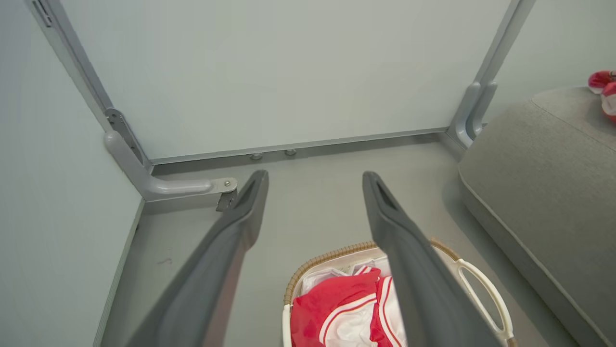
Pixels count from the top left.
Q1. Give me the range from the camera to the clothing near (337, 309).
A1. 0.364m.

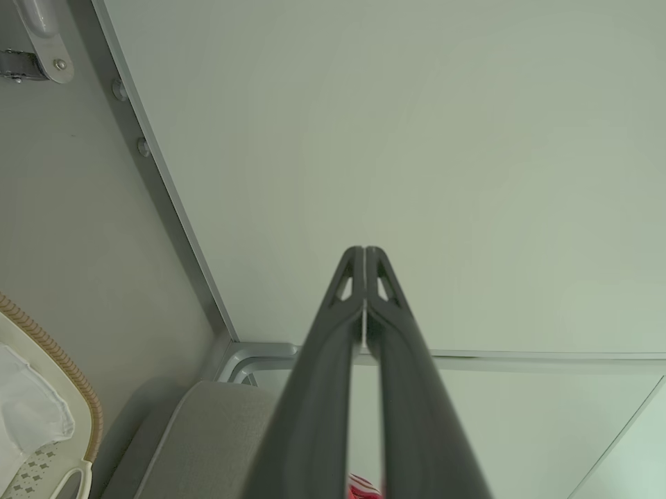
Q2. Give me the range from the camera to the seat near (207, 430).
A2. 0.610m.

